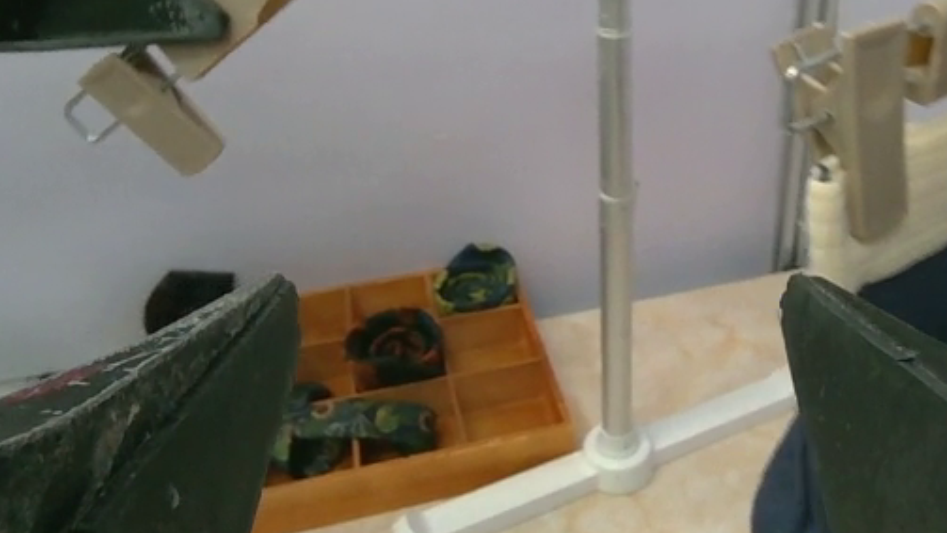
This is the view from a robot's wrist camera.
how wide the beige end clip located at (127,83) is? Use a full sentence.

To fit around the beige end clip located at (127,83), the fingers should spread 1.0 in.

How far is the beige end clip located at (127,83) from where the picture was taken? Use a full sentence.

The depth of the beige end clip located at (127,83) is 12.3 in.

